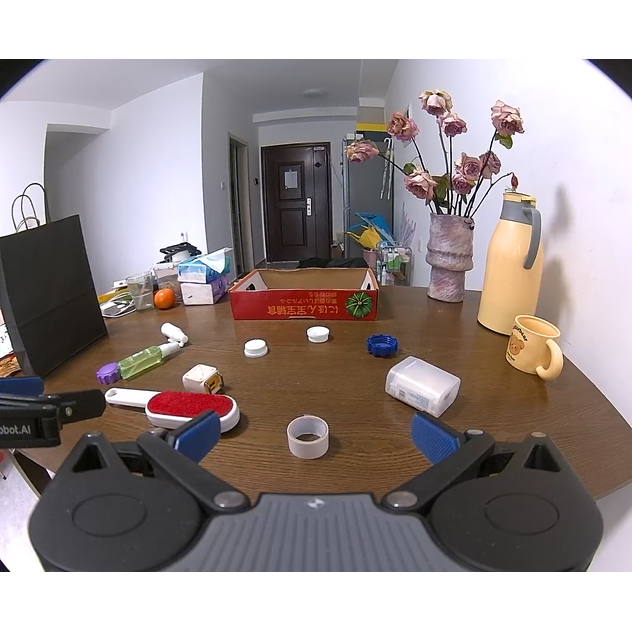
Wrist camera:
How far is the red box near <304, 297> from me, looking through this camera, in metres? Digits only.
0.632
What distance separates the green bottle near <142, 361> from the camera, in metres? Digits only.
0.463
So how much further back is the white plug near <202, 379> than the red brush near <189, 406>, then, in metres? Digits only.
0.051
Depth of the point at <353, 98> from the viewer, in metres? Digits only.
3.161
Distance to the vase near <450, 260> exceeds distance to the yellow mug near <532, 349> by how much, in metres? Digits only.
0.295
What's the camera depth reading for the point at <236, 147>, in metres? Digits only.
3.509
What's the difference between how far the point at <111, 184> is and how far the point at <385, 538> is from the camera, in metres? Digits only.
2.459
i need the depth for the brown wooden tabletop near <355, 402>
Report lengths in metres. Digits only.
0.393
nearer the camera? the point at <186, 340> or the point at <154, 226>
point at <186, 340>
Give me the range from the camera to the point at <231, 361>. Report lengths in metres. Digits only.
0.500
